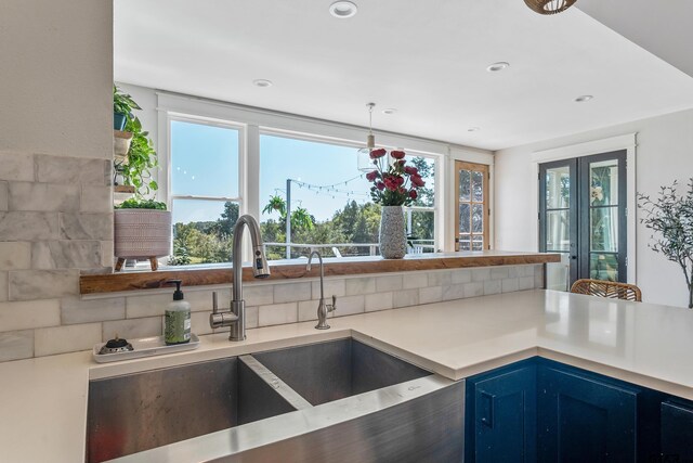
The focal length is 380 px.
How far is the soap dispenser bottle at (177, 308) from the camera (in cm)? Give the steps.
Edge pixels: (175, 280), (177, 344)
Real span ≈ 18.2 cm
Span in pixels = √((177 − 175)² + (344 − 280)²) = 64 px
Distance = focal length × real span / span in pixels = 380 × 18.2 / 64 = 108.1 cm
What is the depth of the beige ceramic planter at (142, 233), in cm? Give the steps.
Edge pixels: (114, 233), (171, 233)
Real span ≈ 18.3 cm
Span in pixels = 171 − 114 = 57 px
Distance = focal length × real span / span in pixels = 380 × 18.3 / 57 = 122.0 cm
